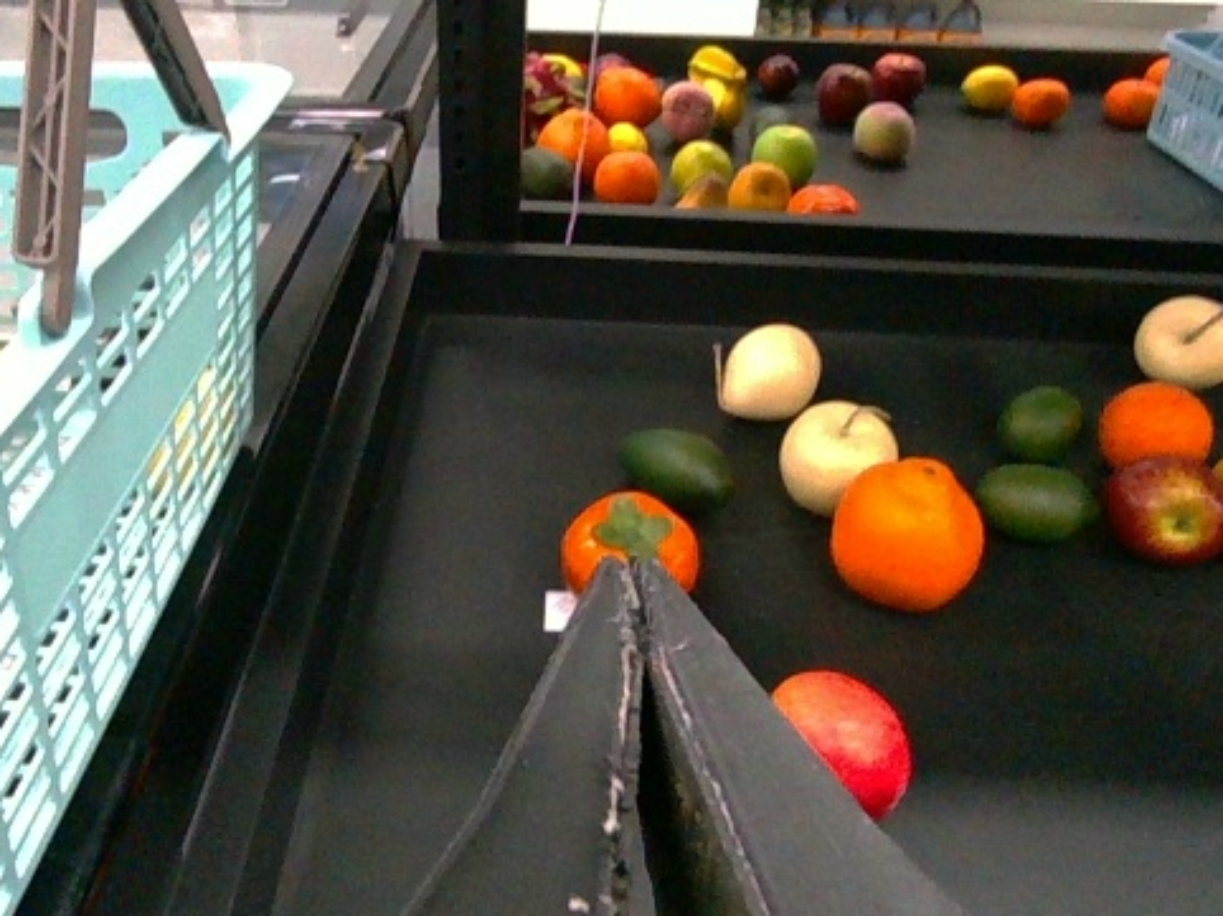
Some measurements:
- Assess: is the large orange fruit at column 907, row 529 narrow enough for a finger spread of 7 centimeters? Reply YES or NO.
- NO
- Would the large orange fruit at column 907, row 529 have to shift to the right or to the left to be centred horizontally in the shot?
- left
